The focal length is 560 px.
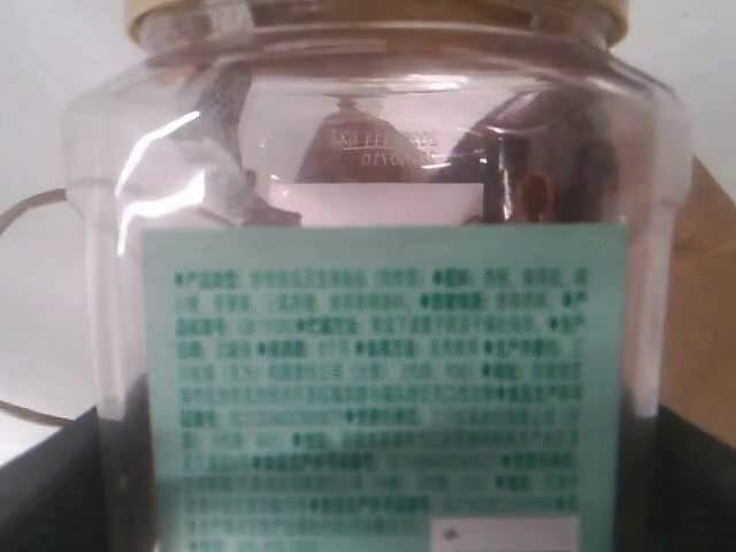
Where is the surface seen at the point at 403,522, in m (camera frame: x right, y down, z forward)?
(0.004, 0.030, 0.063)

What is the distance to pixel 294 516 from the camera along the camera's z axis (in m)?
0.061

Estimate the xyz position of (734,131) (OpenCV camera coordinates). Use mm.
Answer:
(242, -78, 377)

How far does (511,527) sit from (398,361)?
0.069ft

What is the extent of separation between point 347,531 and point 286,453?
0.40 inches

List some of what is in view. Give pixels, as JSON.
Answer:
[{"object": "jar", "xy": [380, 230]}]

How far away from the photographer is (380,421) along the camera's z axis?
0.061m

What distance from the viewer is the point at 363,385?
0.062m

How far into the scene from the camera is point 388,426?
6.1 centimetres

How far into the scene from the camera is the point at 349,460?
0.201 ft

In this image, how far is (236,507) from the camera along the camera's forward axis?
0.062 m

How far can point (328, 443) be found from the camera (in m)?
0.061

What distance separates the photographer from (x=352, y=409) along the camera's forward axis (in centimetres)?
6.1

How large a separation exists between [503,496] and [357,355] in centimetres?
2.2
